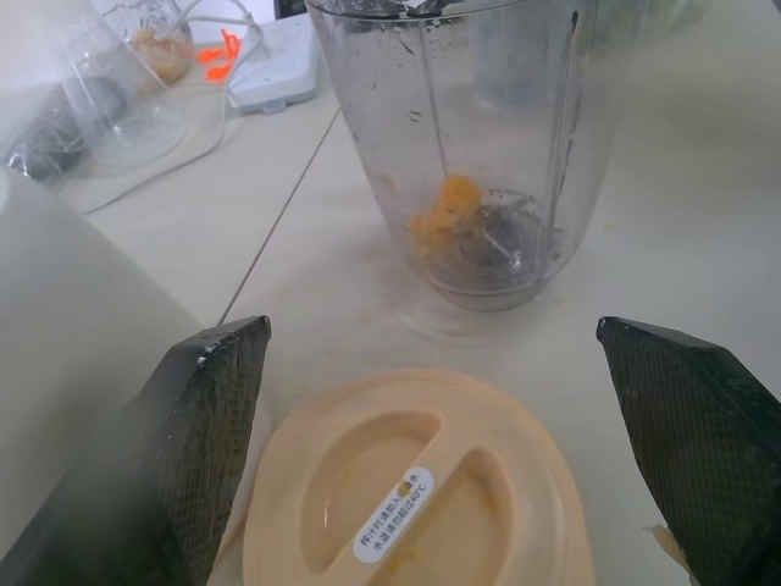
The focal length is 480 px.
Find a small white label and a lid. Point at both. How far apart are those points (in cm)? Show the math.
Small white label: pixel (383, 528), depth ≈ 16.8 cm
Lid: pixel (413, 476), depth ≈ 17.8 cm
Offset across the image ≈ 1.8 cm
Depth offset = 17.8 - 16.8 = 1.0 cm
Distance = √(offset across the image² + depth offset²) = √(1.8² + 1.0²) = 2.1 cm
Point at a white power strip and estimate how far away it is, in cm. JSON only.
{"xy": [277, 82], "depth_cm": 45.6}
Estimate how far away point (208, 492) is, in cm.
6.7
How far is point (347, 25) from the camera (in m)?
0.148
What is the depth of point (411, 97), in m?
0.158
